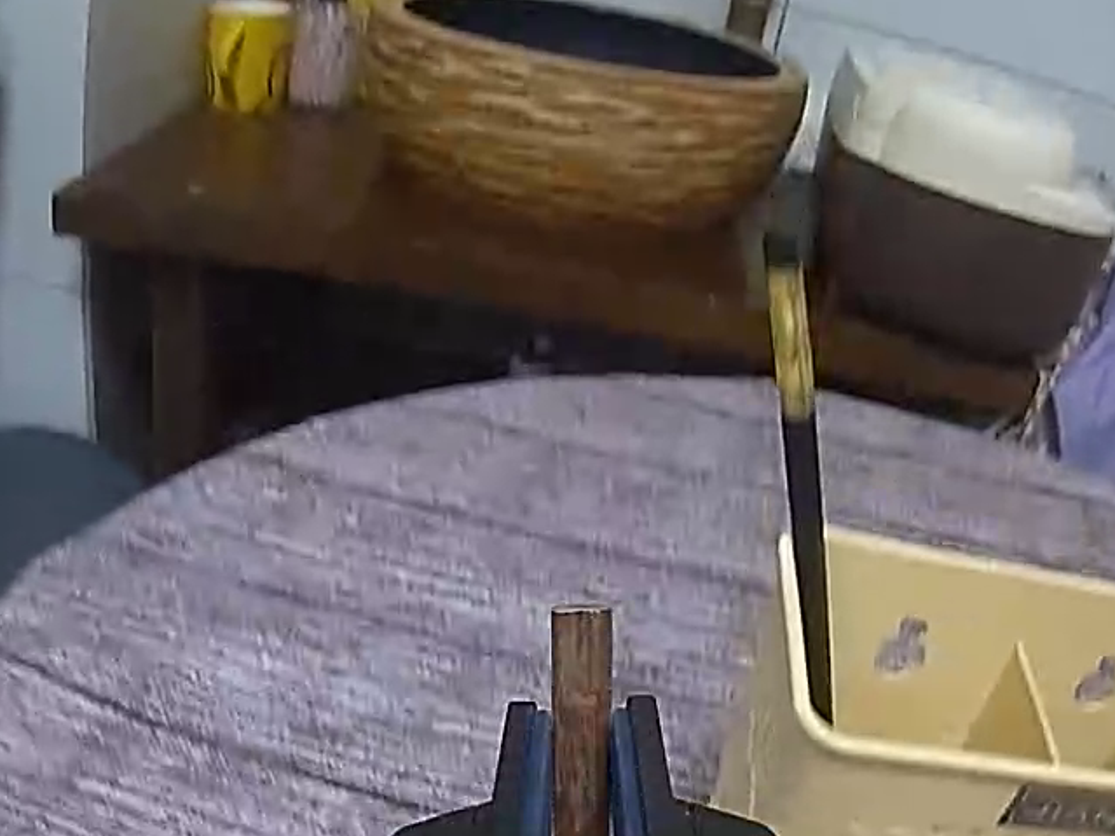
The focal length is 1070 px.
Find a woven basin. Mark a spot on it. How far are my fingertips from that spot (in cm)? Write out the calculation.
Where the fingertips would meet: at (579, 738), depth ≈ 13.1 cm
Woven basin: at (555, 110), depth ≈ 74.0 cm
Forward = object depth - fingertip depth = 74.0 - 13.1 = 60.9 cm
Right of the fingertips ≈ -1.8 cm
Down from the fingertips ≈ -28.5 cm
Distance = sqrt(forward^2 + right^2 + down^2) = sqrt(60.9^2 + (-1.8)^2 + (-28.5)^2) = 67.3 cm
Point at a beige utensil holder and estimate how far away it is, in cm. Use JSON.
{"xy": [962, 812], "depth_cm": 19.7}
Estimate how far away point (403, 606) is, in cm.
42.7
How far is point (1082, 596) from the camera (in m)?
0.250
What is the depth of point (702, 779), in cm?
37.7
